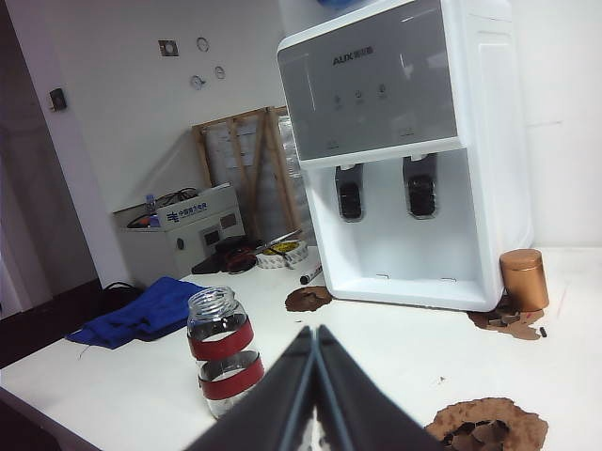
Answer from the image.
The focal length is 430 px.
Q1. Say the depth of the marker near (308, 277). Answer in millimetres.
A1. Roughly 776 millimetres from the viewpoint.

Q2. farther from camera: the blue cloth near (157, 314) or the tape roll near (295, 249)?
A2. The tape roll is deeper.

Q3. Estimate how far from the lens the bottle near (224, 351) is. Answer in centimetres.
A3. Looks like 41.3 centimetres.

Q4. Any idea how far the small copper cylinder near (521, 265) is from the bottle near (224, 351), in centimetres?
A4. 36.0 centimetres or so.

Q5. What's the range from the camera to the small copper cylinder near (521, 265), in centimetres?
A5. 51.5 centimetres, roughly.

